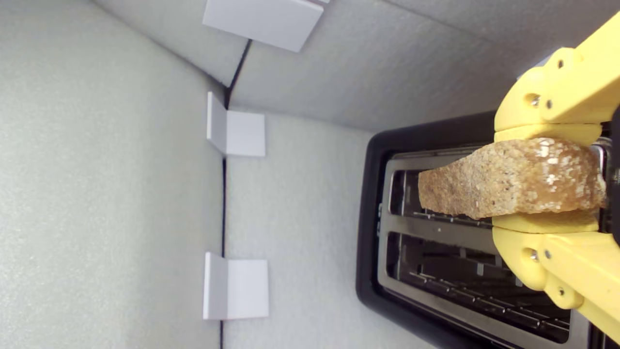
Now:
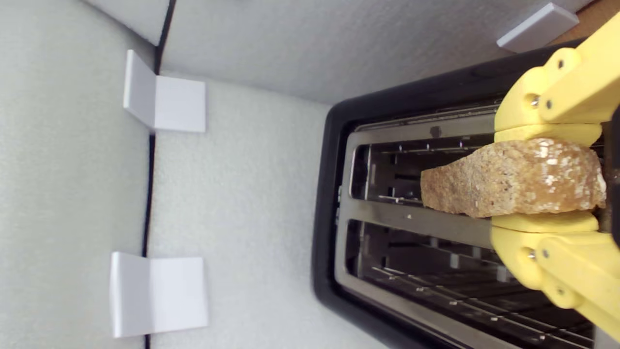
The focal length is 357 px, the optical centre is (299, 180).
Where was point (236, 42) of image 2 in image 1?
[293, 84]
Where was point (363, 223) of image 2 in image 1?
[401, 235]
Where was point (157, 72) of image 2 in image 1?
[227, 108]
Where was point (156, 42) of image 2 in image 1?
[228, 85]
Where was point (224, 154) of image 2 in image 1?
[279, 175]
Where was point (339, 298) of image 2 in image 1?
[380, 297]
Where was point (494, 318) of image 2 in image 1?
[503, 310]
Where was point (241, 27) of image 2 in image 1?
[298, 73]
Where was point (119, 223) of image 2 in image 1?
[206, 230]
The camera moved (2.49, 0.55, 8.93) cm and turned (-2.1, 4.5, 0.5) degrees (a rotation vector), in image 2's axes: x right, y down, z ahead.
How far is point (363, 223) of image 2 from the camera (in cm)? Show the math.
In image 1: (401, 235)
Lens distortion: small
Without the rotation = (401, 235) rotated by (2.1, -4.5, -0.5) degrees = (371, 220)
Shift in x = 371 - 363 = 8 px, too small to triangulate
Depth by eye: about 36.3 cm
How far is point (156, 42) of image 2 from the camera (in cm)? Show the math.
In image 1: (228, 85)
Lens distortion: small
Without the rotation = (228, 85) rotated by (2.1, -4.5, -0.5) degrees = (196, 70)
Shift in x = 196 - 156 = 40 px
Pixels from centre = 196 - 299 = -103 px
Depth = (focal length * move right - pixels from centre * move ahead) / shift = (357 * 2.49 - (-103) * 8.93) / 40 = (888.93 - (-919.79)) / 40 = 1808.72 / 40 = 45.2 cm
